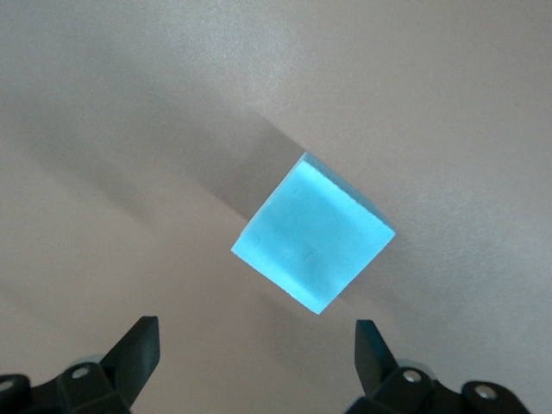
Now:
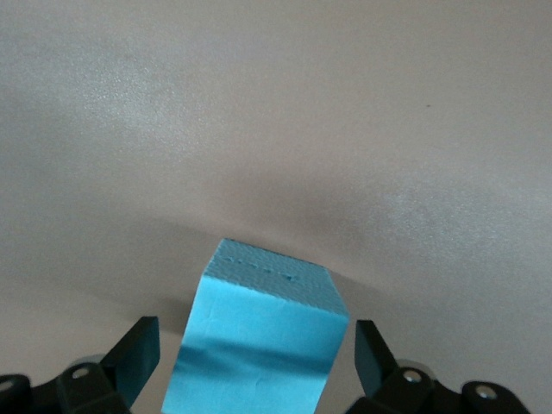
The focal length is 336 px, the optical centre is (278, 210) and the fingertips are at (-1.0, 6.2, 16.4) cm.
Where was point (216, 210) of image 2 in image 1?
[311, 126]
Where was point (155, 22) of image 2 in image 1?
out of view
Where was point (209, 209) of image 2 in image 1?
[304, 122]
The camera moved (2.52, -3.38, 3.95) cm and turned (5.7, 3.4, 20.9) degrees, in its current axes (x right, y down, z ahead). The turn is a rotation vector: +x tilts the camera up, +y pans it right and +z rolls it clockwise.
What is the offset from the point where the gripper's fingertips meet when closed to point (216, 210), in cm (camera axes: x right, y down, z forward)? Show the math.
Same point in image 1: (311, 126)
Lens distortion: small
With the camera's turn undone = (311, 126) rotated by (-5.7, -3.4, -20.9) degrees = (265, 158)
Disparity in y = 158 - 210 = -52 px
Pixels from centre = 158 - 210 = -52 px
Depth = (focal length * move down - pixels from centre * move ahead) / disparity = (336 * (-3.38) - (-52) * 3.95) / (-52) = (-1135.68 - (-205.4)) / (-52) = -930.28 / (-52) = 17.9 cm
Right of the camera = (x - centre x) * depth / focal length = (216 - 278) * 17.9 / 336 = -3.3 cm
Down from the camera = (y - centre y) * depth / focal length = (210 - 210) * 17.9 / 336 = 0.0 cm
From the fingertips = (right, down, depth) - fingertips = (-3.3, 0.0, 17.9) - (-1.0, 6.2, 16.4) = (-2.3, -6.2, 1.5) cm
Between the fingers? no
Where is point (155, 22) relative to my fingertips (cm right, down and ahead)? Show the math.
Same point in image 1: out of view, so can't triangulate
Depth by eye: about 16.3 cm
Right of the camera: about -6.1 cm
Down from the camera: about -9.2 cm
From the fingertips = (right, down, depth) - fingertips = (-6.1, -9.2, 16.3) - (-1.0, 6.2, 16.4) = (-5.1, -15.4, -0.1) cm
Between the fingers? no
